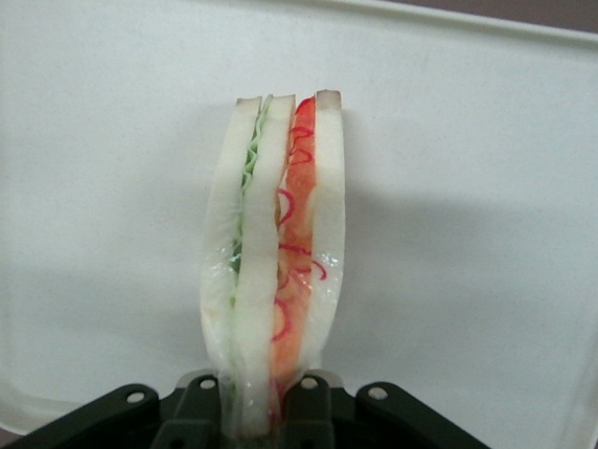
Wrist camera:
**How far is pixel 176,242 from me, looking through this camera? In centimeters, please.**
22.6 centimeters

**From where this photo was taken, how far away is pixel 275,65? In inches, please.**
8.0 inches

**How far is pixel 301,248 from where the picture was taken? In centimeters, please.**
13.7 centimeters

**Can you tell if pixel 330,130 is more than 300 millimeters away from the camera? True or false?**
false

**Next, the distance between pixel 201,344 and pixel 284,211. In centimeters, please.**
13.8 centimeters

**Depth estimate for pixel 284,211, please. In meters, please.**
0.141 meters

